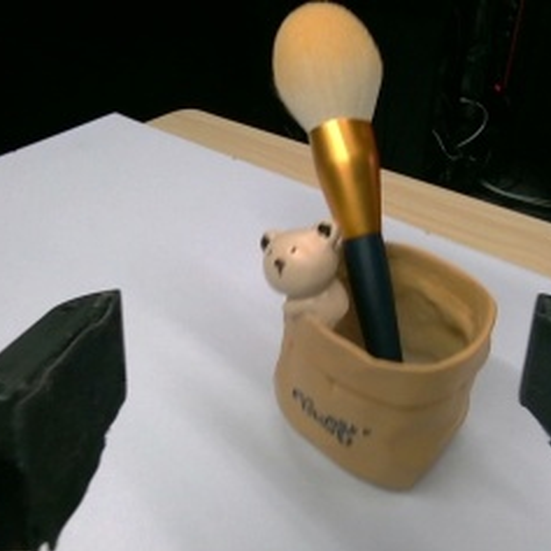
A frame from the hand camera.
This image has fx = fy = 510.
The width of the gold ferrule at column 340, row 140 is 2.3 cm.
